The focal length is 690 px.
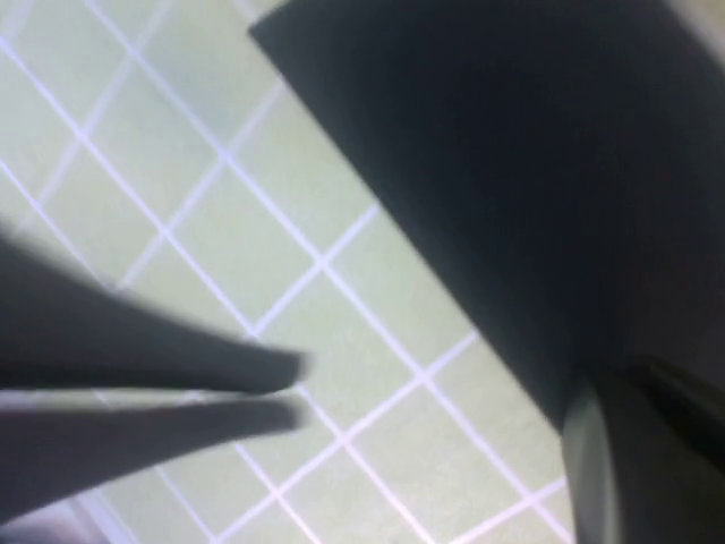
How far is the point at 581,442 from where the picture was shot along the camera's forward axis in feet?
0.347

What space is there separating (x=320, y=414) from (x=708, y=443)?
0.519 ft

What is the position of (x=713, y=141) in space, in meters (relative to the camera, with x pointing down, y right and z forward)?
(-0.034, 0.081, 0.160)

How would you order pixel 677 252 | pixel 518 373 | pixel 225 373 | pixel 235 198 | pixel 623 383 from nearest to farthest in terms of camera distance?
pixel 623 383 → pixel 225 373 → pixel 677 252 → pixel 518 373 → pixel 235 198

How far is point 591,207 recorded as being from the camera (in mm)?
169

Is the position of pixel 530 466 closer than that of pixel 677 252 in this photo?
No

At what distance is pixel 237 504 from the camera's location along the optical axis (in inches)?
10.31

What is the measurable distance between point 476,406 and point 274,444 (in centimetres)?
7.9

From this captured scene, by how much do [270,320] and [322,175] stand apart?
0.054 m

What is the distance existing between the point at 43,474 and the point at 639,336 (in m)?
0.135

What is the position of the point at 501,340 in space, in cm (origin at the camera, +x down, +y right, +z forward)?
(1.5, 4.0, 19.3)

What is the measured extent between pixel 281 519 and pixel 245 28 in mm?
169

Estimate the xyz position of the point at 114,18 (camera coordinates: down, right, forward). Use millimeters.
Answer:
(-89, -82, 231)

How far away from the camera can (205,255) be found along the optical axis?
23.8 cm

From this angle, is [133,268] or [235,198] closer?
[235,198]

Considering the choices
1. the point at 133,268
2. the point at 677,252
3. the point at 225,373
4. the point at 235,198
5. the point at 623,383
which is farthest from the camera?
the point at 133,268

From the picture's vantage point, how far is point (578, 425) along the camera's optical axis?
0.109m

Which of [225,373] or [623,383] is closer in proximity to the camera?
[623,383]

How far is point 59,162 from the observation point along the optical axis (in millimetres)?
260

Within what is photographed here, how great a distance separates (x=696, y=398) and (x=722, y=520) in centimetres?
3.7

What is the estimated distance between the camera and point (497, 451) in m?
0.206

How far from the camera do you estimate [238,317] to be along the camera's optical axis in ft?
0.781

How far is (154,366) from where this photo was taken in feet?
0.418
